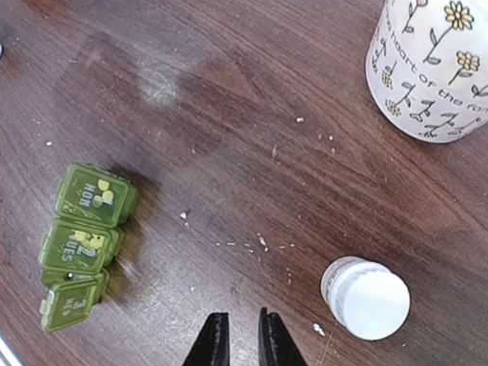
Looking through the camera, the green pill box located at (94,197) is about 15.7 cm away.
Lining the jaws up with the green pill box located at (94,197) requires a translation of 7.7 cm left and 0.2 cm up.
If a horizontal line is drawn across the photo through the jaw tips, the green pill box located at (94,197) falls above it.
